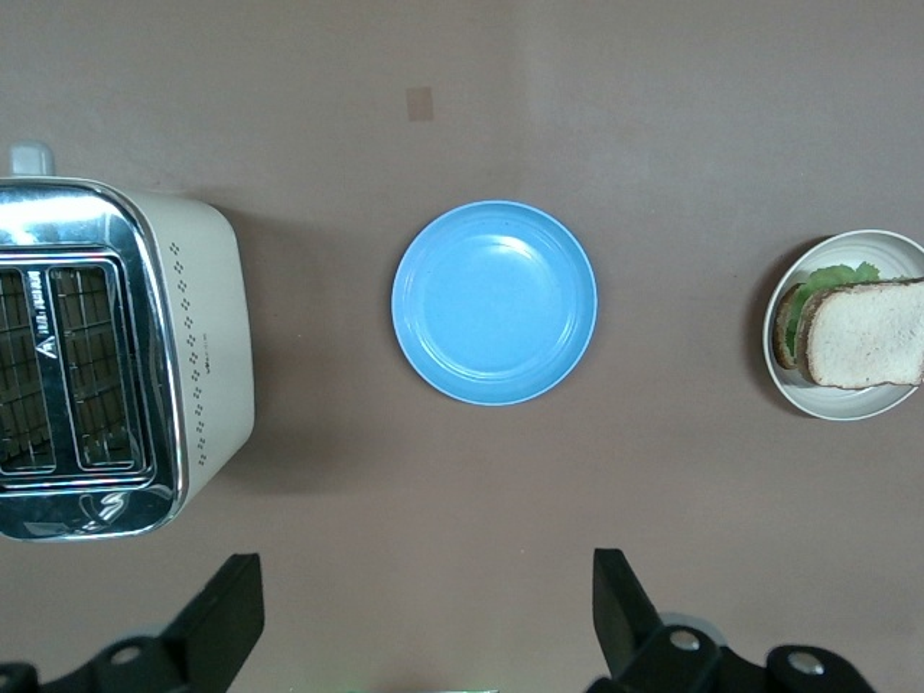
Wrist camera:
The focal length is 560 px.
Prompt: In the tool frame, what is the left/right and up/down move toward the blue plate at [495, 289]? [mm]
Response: 38 right; 90 up

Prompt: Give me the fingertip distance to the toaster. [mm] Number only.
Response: 310

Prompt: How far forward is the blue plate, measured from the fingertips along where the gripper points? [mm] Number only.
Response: 397

